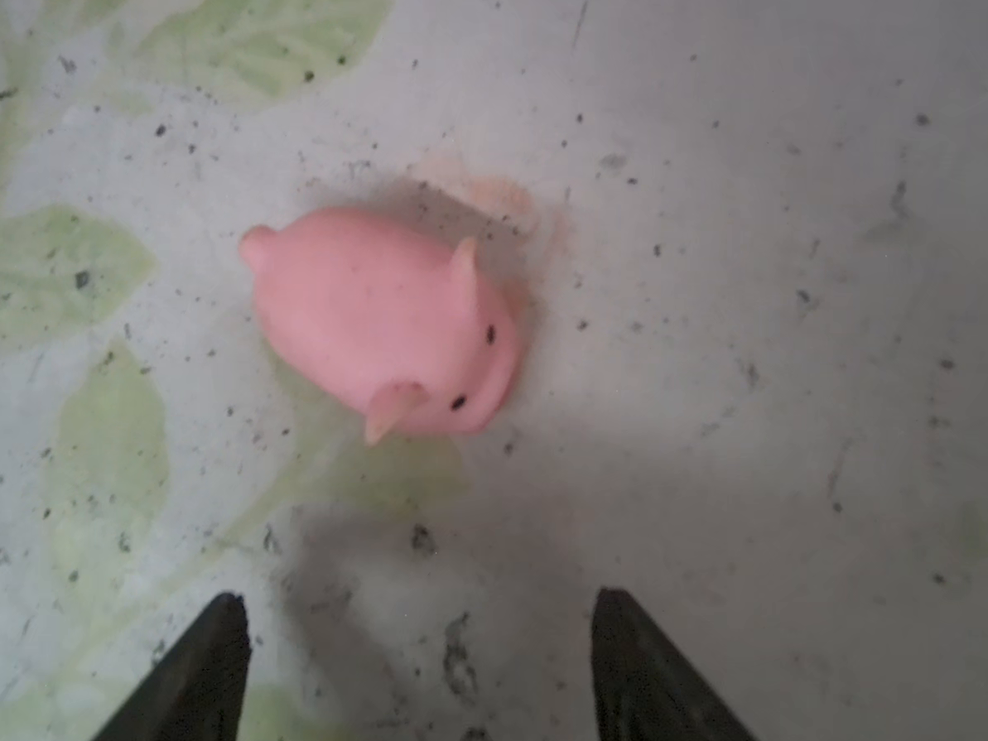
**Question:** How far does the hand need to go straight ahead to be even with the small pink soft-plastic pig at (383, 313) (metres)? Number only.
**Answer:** 0.016

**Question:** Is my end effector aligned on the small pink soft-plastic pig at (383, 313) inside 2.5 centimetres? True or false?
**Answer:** false

